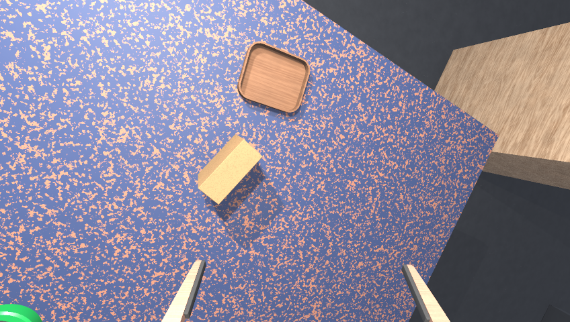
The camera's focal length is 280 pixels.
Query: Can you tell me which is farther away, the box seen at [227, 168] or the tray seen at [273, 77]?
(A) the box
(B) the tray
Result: B
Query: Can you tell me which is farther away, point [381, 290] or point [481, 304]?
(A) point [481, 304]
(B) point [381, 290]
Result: A
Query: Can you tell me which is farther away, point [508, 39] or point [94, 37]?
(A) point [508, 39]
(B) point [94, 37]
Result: A
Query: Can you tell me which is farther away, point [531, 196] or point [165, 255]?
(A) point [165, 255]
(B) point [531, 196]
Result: B
